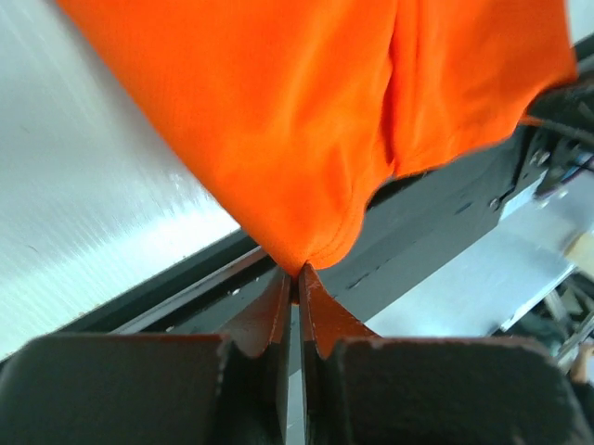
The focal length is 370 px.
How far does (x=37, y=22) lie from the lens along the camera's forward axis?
0.332 feet

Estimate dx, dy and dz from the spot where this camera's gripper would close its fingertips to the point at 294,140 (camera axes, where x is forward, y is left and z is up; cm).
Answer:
(0.9, -0.1, 5.6)

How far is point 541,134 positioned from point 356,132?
219 mm

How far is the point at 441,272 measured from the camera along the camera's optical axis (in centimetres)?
36.3

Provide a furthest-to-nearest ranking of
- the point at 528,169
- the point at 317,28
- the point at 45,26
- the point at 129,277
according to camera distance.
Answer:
the point at 528,169, the point at 129,277, the point at 317,28, the point at 45,26

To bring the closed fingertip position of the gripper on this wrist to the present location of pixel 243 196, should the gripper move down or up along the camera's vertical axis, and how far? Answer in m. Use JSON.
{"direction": "up", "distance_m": 0.031}

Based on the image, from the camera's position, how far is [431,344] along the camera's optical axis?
33 mm

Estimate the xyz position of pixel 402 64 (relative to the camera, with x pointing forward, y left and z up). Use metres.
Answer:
(0.170, -0.050, 0.078)

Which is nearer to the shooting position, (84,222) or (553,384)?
(553,384)

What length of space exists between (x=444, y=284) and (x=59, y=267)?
1.155 feet

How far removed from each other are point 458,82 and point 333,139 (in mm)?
86

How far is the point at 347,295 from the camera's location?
0.911 feet

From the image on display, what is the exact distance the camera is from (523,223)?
42.4cm

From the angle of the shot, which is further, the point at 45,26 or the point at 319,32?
the point at 319,32

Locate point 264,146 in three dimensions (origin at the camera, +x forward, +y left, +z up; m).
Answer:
(0.151, 0.013, 0.034)

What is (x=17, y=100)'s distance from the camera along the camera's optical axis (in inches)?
4.26

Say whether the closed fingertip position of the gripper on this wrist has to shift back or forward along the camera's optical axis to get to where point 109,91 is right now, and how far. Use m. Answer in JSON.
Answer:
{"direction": "back", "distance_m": 0.030}

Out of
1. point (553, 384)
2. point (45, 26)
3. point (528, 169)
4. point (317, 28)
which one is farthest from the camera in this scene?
point (528, 169)

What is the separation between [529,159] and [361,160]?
22.0 cm

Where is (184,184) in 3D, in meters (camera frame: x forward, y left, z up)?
(0.154, 0.047, 0.019)

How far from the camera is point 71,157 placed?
125 mm

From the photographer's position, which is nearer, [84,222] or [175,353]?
[175,353]

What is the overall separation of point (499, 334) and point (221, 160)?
71.8cm

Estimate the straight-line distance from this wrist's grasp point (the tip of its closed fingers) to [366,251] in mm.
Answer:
123

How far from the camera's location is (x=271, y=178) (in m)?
0.157

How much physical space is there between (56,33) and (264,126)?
0.238 ft

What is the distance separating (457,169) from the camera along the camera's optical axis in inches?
10.53
